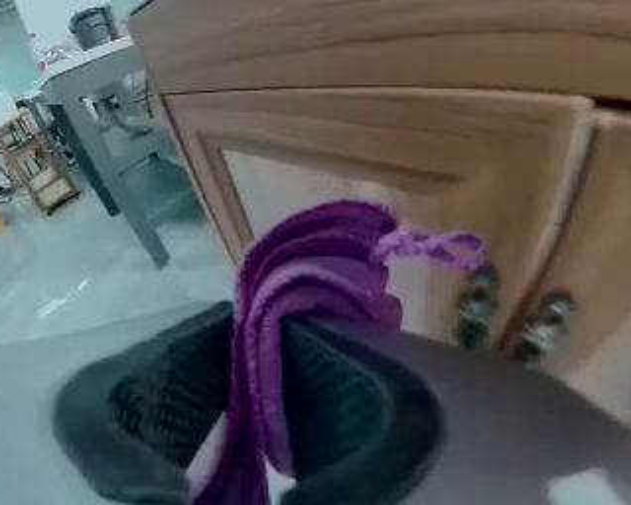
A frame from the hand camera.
Which one is more in the foreground, the purple cloth near (x=304, y=267) or the sink cabinet door near (x=393, y=168)?
Options: the sink cabinet door | the purple cloth
the purple cloth
Which one is more in the foreground, the surface at (x=365, y=361) or the surface at (x=38, y=269)?
Options: the surface at (x=365, y=361) | the surface at (x=38, y=269)
the surface at (x=365, y=361)
Which one is more in the foreground, the surface at (x=263, y=93) or the surface at (x=180, y=279)?
Options: the surface at (x=263, y=93) | the surface at (x=180, y=279)
the surface at (x=263, y=93)
Which one is more in the foreground, the surface at (x=257, y=354) or the surface at (x=142, y=214)?
Options: the surface at (x=257, y=354) | the surface at (x=142, y=214)
the surface at (x=257, y=354)
So how far away from us is the surface at (x=196, y=318) in this picture?
Options: 1.9 inches | 3.8 inches
3.8 inches
what's the real distance the sink cabinet door near (x=393, y=168) to the purple cloth near (x=304, y=267)
Options: 0.6 inches | 6.5 inches | 3.0 inches | 1.3 inches
3.0 inches
What's the as-the-crow-flies distance from the surface at (x=263, y=93) to the surface at (x=180, y=279)?
Options: 81.6 inches | 39.2 inches
39.2 inches
